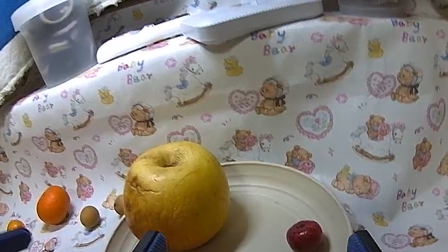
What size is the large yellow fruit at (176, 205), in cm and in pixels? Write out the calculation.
True size ≈ 8.5 cm
Edges: (172, 142), (180, 250)
Apparent size = √((180 - 172)² + (250 - 142)²) = 108 px
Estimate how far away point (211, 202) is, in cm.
20.2
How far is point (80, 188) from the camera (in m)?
0.311
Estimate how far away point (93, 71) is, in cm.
24.9
